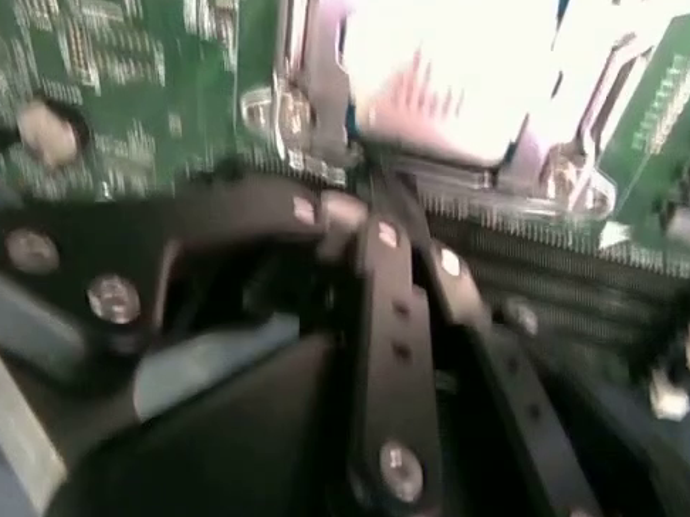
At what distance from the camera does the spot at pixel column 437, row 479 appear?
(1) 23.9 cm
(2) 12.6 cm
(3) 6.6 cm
(3)
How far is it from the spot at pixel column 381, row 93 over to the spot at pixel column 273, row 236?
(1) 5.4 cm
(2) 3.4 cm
(1)
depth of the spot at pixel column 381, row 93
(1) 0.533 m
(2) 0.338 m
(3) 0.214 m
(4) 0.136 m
(4)
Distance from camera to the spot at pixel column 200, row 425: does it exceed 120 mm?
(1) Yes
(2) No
(2)
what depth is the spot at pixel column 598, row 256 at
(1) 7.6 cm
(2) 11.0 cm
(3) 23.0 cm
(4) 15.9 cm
(4)
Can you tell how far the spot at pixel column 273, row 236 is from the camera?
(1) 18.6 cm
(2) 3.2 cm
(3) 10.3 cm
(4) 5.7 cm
(3)
